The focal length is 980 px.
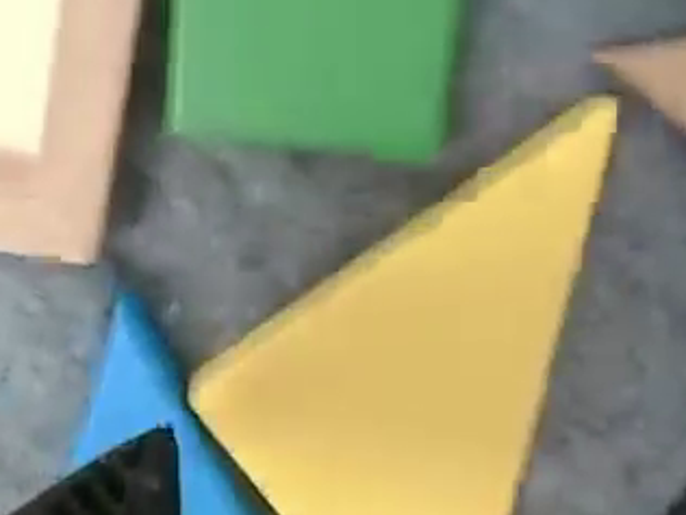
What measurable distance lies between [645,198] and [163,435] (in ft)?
0.244

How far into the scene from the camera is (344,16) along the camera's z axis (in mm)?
124

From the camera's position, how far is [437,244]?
0.133 m

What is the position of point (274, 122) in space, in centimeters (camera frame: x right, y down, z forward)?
(-0.9, -1.7, 12.7)

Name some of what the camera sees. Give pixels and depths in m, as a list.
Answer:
- yellow triangle (409,413): 0.139 m
- small blue triangle (137,398): 0.136 m

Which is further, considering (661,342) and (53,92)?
(661,342)

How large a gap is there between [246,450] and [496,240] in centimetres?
4.5

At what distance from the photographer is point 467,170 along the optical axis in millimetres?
139

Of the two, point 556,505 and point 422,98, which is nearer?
point 422,98

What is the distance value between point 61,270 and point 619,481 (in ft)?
0.294

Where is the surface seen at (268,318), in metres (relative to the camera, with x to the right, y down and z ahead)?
(-0.011, 0.009, 0.141)

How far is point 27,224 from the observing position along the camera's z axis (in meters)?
0.125

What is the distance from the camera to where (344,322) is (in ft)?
0.441

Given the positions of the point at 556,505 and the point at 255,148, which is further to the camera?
the point at 556,505

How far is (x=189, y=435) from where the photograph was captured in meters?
0.139

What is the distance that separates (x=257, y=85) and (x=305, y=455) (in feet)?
0.170

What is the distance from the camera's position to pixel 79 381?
0.141m

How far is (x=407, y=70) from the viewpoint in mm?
126
